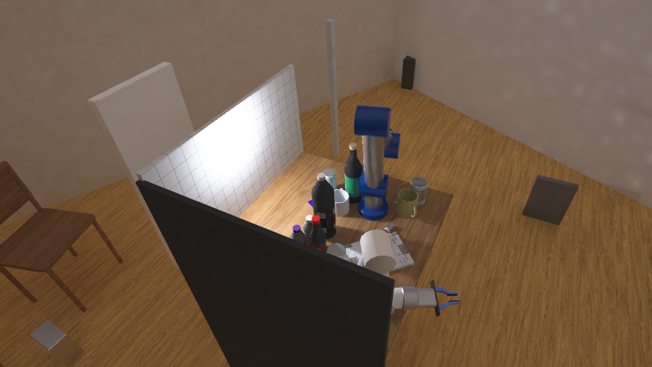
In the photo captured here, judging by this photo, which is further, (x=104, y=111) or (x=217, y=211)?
(x=104, y=111)

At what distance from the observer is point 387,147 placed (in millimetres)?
1414

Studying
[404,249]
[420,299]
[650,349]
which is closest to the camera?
[420,299]

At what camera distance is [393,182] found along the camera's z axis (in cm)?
179.8

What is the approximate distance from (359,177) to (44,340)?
1901mm

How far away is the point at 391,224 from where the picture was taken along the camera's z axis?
1.555m

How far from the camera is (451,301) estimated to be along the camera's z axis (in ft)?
3.899

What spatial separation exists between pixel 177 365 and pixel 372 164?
1608 mm

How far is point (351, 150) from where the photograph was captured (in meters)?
1.539

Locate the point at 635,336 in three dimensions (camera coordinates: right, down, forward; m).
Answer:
(1.698, 0.836, 2.029)

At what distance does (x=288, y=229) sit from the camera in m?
1.601

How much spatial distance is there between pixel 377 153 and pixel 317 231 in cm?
35.6

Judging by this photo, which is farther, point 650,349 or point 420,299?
point 650,349

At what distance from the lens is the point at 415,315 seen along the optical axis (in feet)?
7.187

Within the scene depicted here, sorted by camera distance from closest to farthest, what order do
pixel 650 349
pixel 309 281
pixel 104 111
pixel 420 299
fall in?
pixel 309 281 < pixel 420 299 < pixel 104 111 < pixel 650 349

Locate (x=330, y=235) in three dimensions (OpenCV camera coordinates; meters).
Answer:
(0.020, 0.217, 1.540)

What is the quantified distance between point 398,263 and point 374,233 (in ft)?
1.499

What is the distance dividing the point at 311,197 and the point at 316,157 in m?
0.315

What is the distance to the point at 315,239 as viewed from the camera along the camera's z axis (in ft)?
4.457

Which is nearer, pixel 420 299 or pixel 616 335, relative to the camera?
pixel 420 299

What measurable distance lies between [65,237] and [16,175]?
1.565ft

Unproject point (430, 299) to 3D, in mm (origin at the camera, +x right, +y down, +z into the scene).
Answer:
(333, 370, 1179)

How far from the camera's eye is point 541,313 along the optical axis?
7.078ft
